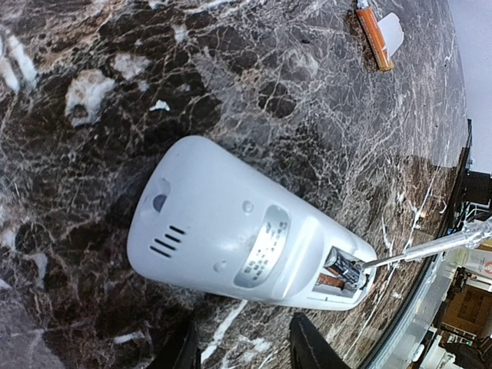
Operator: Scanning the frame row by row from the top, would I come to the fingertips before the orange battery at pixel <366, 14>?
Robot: No.
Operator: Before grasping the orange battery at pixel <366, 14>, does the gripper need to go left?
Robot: no
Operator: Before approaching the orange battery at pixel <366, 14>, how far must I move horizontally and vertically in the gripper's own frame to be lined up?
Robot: It's 0.072 meters to the right and 0.130 meters up in the gripper's frame.
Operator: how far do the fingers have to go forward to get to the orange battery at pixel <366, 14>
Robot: It's 0.089 meters.
